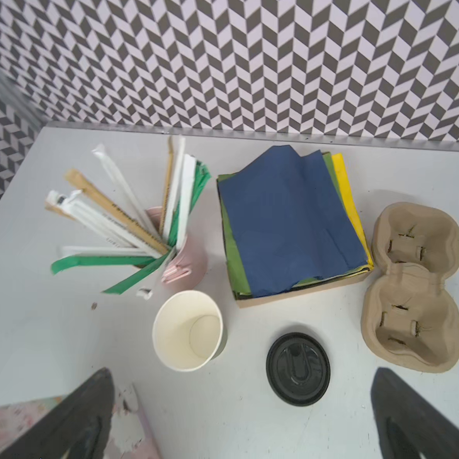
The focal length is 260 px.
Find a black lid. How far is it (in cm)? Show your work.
Location: (296, 356)
Opposite edges: (266, 369), (329, 369)
Size in the image = 329 − 266 = 63 px
Actual size ≈ 8.3 cm
Depth = focal length × actual size / size in the image = 260 × 8.3 / 63 = 34.3 cm
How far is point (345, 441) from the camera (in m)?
0.33
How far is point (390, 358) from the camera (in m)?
0.31
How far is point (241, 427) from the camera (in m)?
0.36
